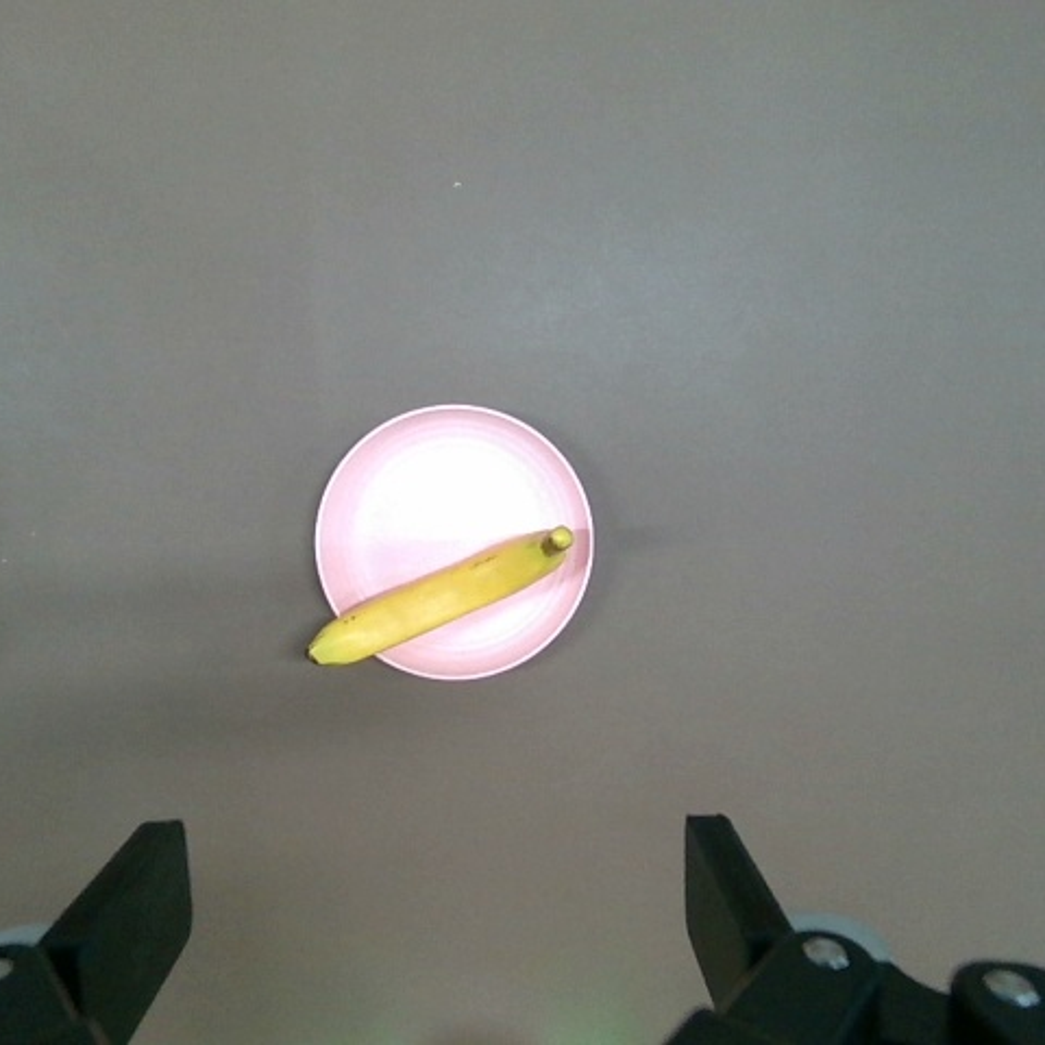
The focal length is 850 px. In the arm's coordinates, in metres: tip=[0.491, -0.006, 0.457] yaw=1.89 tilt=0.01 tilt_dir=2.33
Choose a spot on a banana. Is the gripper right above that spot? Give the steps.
Banana: at (475, 582)
Spot straight below the gripper: (465, 539)
Error right in the picture ≈ 0.007 m
Error up in the picture ≈ -0.024 m
Picture right, in the arm's axes = (cos(yaw), sin(yaw)) = (cos(1.89), sin(1.89)) = (-0.314, 0.949)
Picture up, in the arm's axes = (-sin(yaw), cos(yaw)) = (-0.949, -0.314)
Move = error right × picture right + error up × picture up = 0.007 × (-0.314, 0.949) + (-0.024) × (-0.949, -0.314) = (0.021, 0.014) m
New position = tip + move = (0.491, -0.006) + (0.021, 0.014) = (0.512, 0.008) m
Length of the move = √(0.021² + 0.014²) = 0.025 m
Lined up (within 0.02 m)? 0.025 ≥ 0.02, so no
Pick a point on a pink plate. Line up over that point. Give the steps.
Pink plate: at (436, 484)
Spot straight below the gripper: (465, 539)
Error right in the picture ≈ -0.020 m
Error up in the picture ≈ 0.040 m
Picture right, in the arm's axes = (cos(yaw), sin(yaw)) = (cos(1.89), sin(1.89)) = (-0.314, 0.949)
Picture up, in the arm's axes = (-sin(yaw), cos(yaw)) = (-0.949, -0.314)
Move = error right × picture right + error up × picture up = -0.020 × (-0.314, 0.949) + 0.040 × (-0.949, -0.314) = (-0.032, -0.032) m
New position = tip + move = (0.491, -0.006) + (-0.032, -0.032) = (0.459, -0.038) m
Length of the move = √((-0.032)² + (-0.032)²) = 0.045 m
Lined up before the move (within 0.02 m)? 0.045 ≥ 0.02, so no
